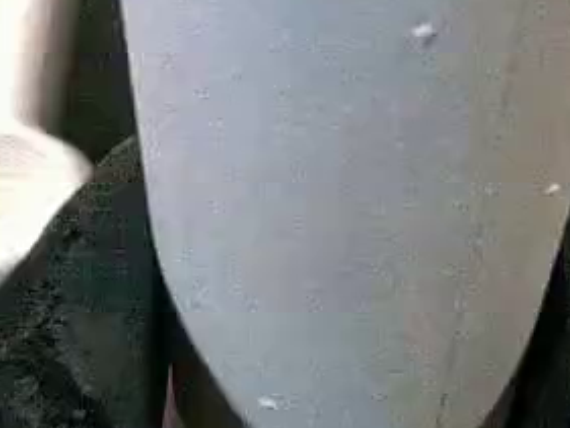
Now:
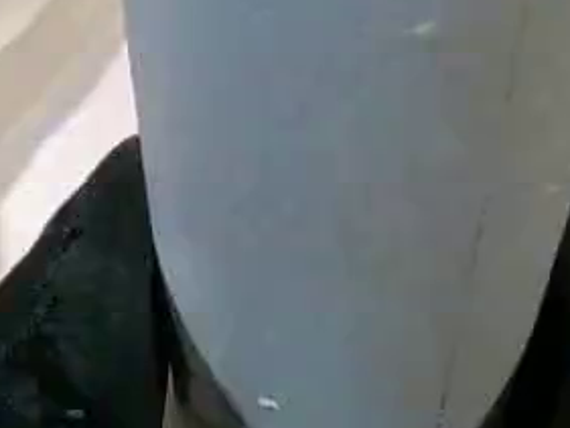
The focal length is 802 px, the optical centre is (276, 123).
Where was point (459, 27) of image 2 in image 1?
moved
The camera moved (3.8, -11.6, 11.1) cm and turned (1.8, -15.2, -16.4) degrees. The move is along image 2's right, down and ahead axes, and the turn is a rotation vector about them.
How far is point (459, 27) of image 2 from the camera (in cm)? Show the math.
In image 1: it moved, so can't triangulate
Estimated depth ≈ 5.2 cm
